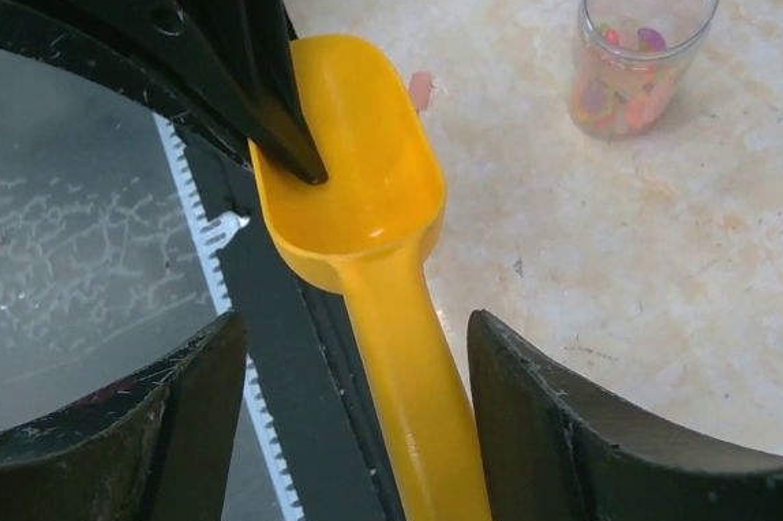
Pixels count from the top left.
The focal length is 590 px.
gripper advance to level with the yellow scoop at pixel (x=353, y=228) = 6.6 centimeters
